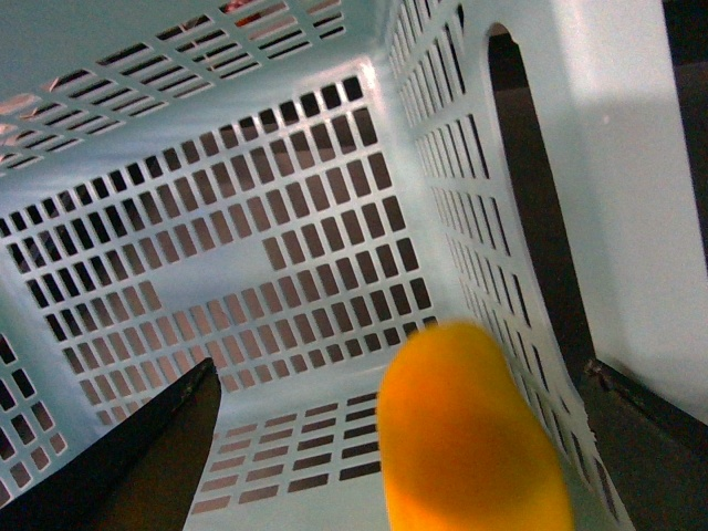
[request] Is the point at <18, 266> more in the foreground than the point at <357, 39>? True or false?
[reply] False.
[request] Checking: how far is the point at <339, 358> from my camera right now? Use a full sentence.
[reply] Measured from the camera, the point at <339, 358> is 30.2 centimetres away.
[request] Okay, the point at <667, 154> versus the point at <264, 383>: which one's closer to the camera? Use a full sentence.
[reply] Between the point at <667, 154> and the point at <264, 383>, the one closer to the camera is the point at <667, 154>.
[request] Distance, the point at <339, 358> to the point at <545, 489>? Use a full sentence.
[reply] The 3D distance between the point at <339, 358> and the point at <545, 489> comes to 17.0 centimetres.
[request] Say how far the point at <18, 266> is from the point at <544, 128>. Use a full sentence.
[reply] A straight line from the point at <18, 266> to the point at <544, 128> would be 35.4 centimetres long.
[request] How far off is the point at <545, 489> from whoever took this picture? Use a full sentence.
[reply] From where the picture was taken, the point at <545, 489> is about 15.1 centimetres away.
